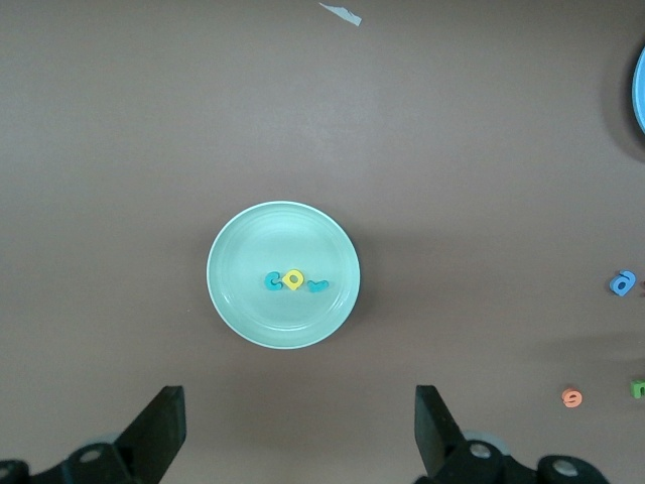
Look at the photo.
What distance is the green plate at (282, 313) from the robot's fingertips? A rough figure will do. -> roughly 37 cm
